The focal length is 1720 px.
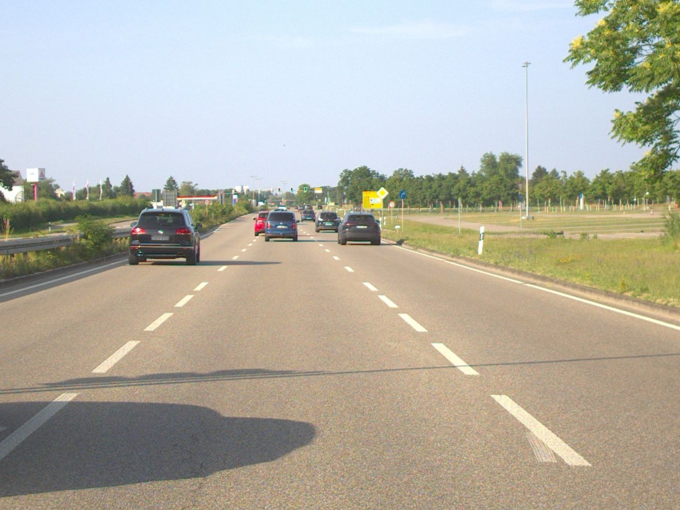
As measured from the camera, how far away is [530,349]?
64.5 ft

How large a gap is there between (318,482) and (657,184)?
30.6 metres

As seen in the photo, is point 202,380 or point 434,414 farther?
point 202,380

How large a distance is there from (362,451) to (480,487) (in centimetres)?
155

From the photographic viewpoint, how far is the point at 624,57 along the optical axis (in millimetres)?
36078

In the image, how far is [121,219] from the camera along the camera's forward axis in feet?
177

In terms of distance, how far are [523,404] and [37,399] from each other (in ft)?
13.0

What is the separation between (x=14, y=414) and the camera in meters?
13.0

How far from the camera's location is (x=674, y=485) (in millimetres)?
9838

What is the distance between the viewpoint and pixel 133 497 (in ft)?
30.1

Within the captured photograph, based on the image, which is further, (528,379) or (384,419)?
(528,379)

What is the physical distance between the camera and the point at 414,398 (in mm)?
14382

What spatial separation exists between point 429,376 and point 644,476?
5995mm

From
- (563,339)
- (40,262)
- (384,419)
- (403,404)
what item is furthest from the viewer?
(40,262)

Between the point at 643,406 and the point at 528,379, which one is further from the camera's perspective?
the point at 528,379

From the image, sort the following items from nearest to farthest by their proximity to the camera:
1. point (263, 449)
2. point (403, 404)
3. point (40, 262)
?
1. point (263, 449)
2. point (403, 404)
3. point (40, 262)

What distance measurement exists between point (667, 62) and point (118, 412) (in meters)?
23.7

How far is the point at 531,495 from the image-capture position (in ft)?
30.8

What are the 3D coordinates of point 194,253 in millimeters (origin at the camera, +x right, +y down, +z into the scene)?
(-4195, -34, 49275)

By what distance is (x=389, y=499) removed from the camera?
920cm

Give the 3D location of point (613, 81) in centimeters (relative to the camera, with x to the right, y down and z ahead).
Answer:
(592, -373, 3725)

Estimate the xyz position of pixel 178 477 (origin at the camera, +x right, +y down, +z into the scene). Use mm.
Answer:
(-939, 1281, 9970)

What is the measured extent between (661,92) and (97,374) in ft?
68.9
